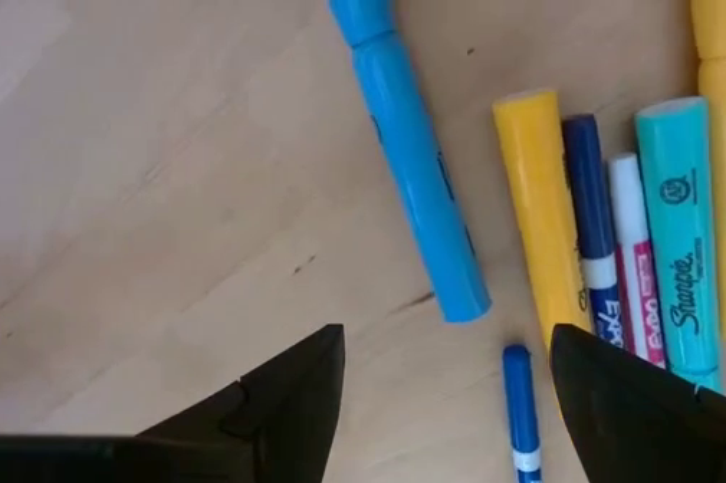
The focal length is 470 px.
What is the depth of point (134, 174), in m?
0.16
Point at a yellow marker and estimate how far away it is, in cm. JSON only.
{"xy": [525, 112], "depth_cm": 13.2}
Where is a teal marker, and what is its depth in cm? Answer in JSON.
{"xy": [672, 122], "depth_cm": 13.2}
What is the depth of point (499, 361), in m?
0.18
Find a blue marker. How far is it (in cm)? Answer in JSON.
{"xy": [384, 72], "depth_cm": 13.2}
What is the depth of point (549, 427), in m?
0.20
